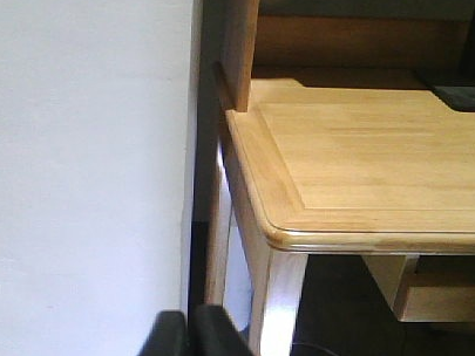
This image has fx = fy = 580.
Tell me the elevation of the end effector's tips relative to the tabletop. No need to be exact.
I'd estimate 204 mm.
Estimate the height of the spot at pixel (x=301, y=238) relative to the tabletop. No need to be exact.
It's 0 mm up.
